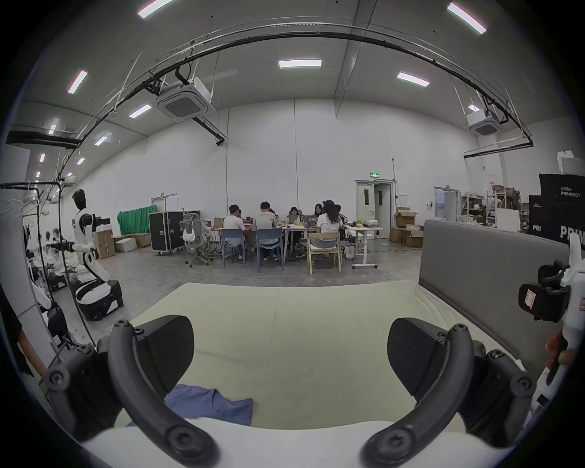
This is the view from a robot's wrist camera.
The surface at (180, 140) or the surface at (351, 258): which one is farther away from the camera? The surface at (180, 140)
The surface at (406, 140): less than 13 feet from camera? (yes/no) No
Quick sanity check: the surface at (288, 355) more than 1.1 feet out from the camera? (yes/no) Yes
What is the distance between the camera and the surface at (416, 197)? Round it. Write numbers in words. Eighteen feet
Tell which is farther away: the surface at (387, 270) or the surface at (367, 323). The surface at (387, 270)
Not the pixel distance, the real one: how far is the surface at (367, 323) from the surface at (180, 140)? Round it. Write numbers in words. Twenty-eight feet
